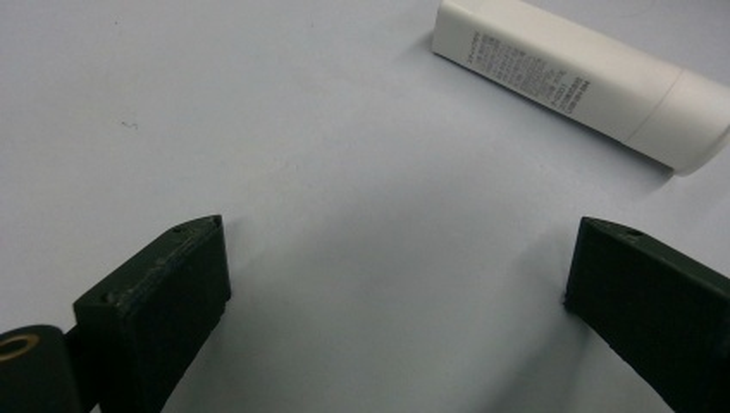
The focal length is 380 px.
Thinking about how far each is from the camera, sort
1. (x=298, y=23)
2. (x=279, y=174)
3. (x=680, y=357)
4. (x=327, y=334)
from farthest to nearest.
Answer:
(x=298, y=23)
(x=279, y=174)
(x=327, y=334)
(x=680, y=357)

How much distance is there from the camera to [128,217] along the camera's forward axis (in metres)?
0.11

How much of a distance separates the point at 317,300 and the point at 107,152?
8.6cm

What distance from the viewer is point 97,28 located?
0.485 ft

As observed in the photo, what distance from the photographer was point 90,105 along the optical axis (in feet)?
0.43

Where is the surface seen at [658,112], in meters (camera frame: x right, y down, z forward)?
(0.082, -0.026, 0.103)

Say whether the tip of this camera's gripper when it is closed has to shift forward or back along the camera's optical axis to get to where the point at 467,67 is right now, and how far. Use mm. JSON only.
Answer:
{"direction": "forward", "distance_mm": 18}

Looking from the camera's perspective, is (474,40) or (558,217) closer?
(558,217)

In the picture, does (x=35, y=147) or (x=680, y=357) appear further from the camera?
(x=35, y=147)

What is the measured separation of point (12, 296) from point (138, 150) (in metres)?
0.05

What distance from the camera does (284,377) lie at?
3.55 inches

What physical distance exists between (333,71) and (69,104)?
93mm

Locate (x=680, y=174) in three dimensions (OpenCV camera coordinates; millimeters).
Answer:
(94, -10, 110)

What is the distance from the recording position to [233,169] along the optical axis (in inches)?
4.65

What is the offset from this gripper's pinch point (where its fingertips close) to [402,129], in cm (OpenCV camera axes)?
(0.3, -3.3, 1.1)

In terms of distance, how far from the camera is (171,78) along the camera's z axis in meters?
0.14

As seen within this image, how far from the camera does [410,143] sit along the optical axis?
12.2 centimetres

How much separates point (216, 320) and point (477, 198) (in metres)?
0.08

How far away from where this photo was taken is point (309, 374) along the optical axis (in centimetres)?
9.3

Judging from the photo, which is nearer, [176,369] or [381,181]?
[176,369]

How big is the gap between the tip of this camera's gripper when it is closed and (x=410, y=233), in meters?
0.006

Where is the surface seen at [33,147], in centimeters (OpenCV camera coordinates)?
(-11.0, -2.0, 12.3)

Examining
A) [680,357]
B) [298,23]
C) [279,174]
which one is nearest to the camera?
[680,357]

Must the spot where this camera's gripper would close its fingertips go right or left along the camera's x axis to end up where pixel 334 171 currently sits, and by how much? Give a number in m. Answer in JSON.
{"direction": "left", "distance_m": 0.019}

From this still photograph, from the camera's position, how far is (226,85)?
133 mm

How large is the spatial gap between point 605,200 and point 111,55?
0.579ft
